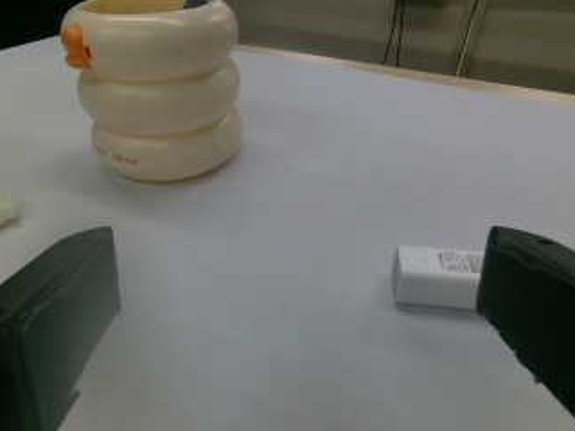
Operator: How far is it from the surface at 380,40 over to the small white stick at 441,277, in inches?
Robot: Roughly 55.9 inches in a straight line.
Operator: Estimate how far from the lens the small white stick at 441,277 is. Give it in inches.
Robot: The camera is 6.4 inches from the small white stick at 441,277.
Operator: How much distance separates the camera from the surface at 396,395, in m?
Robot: About 0.142 meters from the camera.
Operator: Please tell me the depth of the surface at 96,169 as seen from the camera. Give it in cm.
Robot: Somewhere near 25.9 centimeters.
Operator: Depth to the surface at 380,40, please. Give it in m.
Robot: About 1.401 meters from the camera.
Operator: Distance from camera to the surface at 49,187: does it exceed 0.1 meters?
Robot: yes
